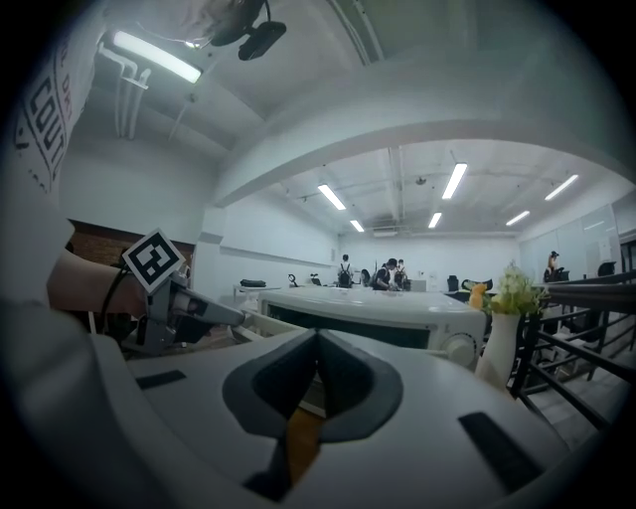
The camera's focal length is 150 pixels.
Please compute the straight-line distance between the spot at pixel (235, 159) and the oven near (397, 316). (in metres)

2.83m

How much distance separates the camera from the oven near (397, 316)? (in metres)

0.19m

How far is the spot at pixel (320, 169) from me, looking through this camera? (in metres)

2.99m

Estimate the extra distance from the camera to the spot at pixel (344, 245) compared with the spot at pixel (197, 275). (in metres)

4.01m

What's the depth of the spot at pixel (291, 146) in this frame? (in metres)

1.34m

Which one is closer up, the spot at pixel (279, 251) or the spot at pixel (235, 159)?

the spot at pixel (235, 159)

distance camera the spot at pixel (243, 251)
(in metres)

2.92m

